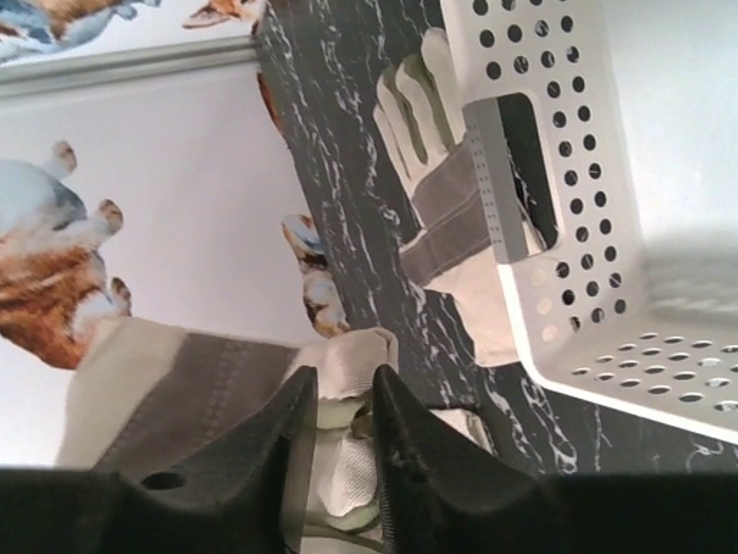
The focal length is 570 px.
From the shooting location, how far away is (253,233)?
2.752ft

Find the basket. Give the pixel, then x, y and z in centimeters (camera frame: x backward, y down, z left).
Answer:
(580, 141), at (-29.1, -6.8, -10.7)

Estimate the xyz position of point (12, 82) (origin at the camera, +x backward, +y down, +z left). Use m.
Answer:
(-0.741, -0.257, 0.472)

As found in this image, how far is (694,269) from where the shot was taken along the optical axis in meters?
0.283

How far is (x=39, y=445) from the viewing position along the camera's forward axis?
68.5 centimetres

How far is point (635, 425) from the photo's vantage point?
0.349 m

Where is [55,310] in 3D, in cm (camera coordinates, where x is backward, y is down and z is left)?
(-72.4, 4.3, 41.1)

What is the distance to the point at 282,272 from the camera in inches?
33.15

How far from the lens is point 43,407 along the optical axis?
0.696 m

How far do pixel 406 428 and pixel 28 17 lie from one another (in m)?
0.774

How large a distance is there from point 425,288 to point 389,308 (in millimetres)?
134

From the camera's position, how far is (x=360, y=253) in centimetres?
67.6

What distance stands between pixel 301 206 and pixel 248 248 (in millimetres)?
107

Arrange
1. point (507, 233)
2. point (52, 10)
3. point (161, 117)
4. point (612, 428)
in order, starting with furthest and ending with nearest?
1. point (161, 117)
2. point (52, 10)
3. point (612, 428)
4. point (507, 233)

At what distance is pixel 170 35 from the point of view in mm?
790

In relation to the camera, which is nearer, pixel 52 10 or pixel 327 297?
pixel 52 10

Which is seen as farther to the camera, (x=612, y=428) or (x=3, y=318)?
(x=3, y=318)

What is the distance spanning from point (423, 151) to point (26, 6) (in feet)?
1.706
